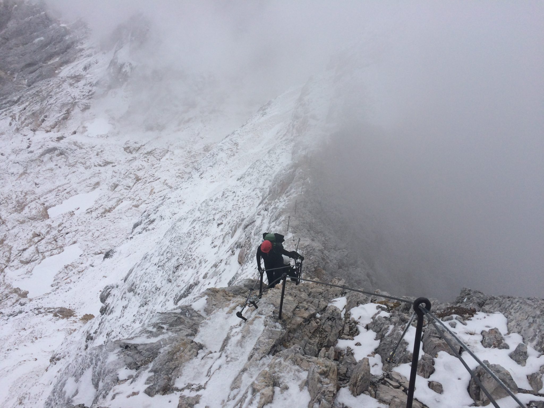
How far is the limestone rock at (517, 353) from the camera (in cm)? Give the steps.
Endpoints: (526, 345), (514, 360)
Actual size ≈ 31.4 cm
Size in the image = sqrt((526 - 514)^2 + (360 - 345)^2) = 19 px
Focal length ≈ 270 px
Distance = focal length * actual size / size in the image = 270 * 31.4 / 19 = 446.2 cm
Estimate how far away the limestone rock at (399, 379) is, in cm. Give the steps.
Endpoints: (388, 372), (408, 385)
Actual size ≈ 37.6 cm
Size in the image = sqrt((408 - 388)^2 + (385 - 372)^2) = 24 px
Distance = focal length * actual size / size in the image = 270 * 37.6 / 24 = 423.0 cm
